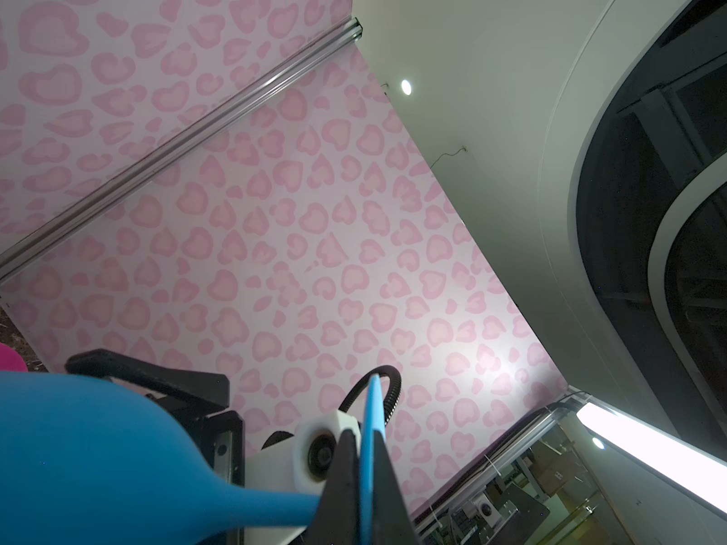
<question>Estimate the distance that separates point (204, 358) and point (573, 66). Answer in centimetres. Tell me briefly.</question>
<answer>Estimated: 181.3 cm.</answer>
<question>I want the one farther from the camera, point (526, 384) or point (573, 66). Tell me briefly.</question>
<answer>Farther: point (573, 66)</answer>
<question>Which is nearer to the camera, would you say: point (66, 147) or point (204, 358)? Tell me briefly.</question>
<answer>point (66, 147)</answer>
